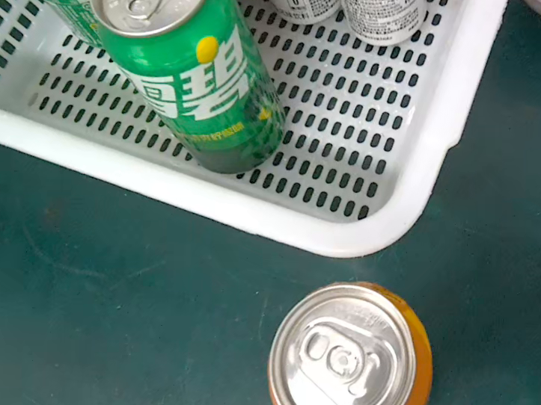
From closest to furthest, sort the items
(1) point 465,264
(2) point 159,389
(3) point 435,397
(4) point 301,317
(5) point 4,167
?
(4) point 301,317, (3) point 435,397, (1) point 465,264, (2) point 159,389, (5) point 4,167

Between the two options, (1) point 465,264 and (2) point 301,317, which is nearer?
(2) point 301,317

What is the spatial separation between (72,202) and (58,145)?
0.13 meters

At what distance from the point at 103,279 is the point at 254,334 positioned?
10.8 cm

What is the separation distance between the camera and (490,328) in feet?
0.91

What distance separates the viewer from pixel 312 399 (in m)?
0.18

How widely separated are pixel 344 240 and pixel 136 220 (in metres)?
0.20

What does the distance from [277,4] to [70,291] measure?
0.742ft

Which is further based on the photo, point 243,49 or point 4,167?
point 4,167

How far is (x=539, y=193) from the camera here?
298 millimetres

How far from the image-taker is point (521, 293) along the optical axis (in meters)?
0.28

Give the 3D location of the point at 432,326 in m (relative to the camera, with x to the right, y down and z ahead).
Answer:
(0.098, 0.069, 0.287)

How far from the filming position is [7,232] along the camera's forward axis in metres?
0.39

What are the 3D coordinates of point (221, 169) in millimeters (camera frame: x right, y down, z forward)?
(-27, -18, 343)

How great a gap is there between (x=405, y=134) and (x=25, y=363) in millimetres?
278

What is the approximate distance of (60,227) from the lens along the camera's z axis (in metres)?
0.39

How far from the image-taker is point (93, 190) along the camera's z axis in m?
0.39

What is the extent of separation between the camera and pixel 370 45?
14.67 inches

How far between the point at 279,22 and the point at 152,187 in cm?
20.2

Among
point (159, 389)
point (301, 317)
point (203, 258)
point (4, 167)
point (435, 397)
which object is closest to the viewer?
point (301, 317)

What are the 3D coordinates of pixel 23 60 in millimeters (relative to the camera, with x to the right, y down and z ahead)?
(-165, -89, 426)

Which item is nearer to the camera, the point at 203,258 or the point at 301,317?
the point at 301,317

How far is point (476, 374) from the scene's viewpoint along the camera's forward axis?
0.881 feet
